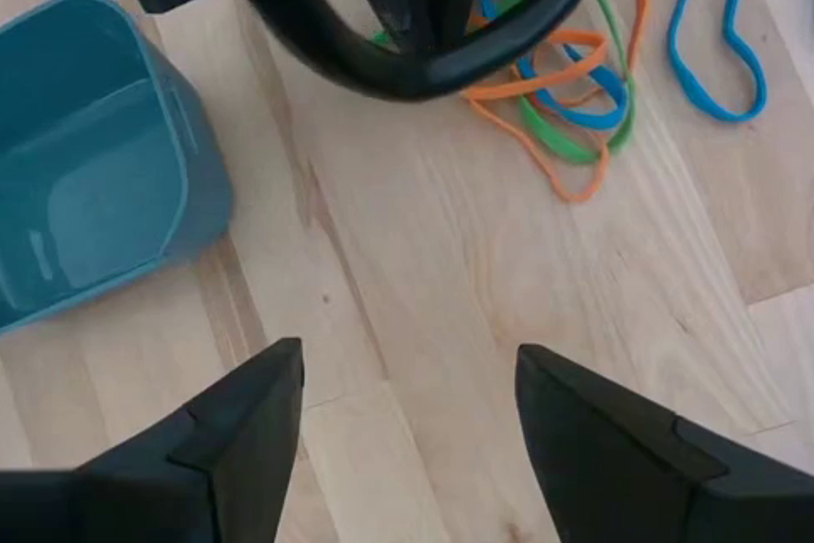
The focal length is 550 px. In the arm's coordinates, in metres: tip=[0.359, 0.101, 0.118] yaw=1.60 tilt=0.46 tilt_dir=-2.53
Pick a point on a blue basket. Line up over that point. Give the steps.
Blue basket: pixel (9, 199)
Going straight down, the gripper lands at: (466, 319)
Error right in the image ~ -0.223 m
Error up in the image ~ 0.057 m
Image right, in the arm's axes = (cos(yaw), sin(yaw)) = (cos(1.60), sin(1.60)) = (-0.029, 1.000)
Image up, in the arm's axes = (-sin(yaw), cos(yaw)) = (-1.000, -0.029)
Move = error right * image right + error up * image up = -0.223 * (-0.029, 1.000) + 0.057 * (-1.000, -0.029) = (-0.051, -0.225) m
Target = tip + move = (0.359, 0.101) + (-0.051, -0.225) = (0.308, -0.124) m
Length of the move = sqrt((-0.051)**2 + (-0.225)**2) = 0.231 m
Lined up before moving (within 0.02 m)? 0.231 >= 0.02, so no
